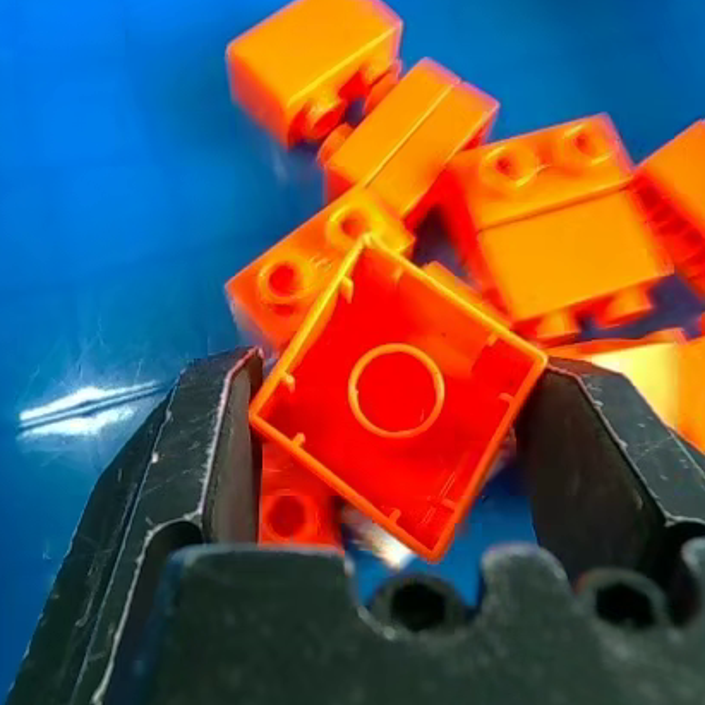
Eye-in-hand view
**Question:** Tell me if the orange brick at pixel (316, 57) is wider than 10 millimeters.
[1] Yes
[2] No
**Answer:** 1

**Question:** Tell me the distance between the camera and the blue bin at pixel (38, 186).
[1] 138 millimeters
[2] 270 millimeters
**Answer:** 1

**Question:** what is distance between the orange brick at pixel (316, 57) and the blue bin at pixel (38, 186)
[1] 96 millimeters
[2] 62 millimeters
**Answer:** 2

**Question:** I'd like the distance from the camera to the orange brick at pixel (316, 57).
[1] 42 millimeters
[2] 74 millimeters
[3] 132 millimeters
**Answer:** 3

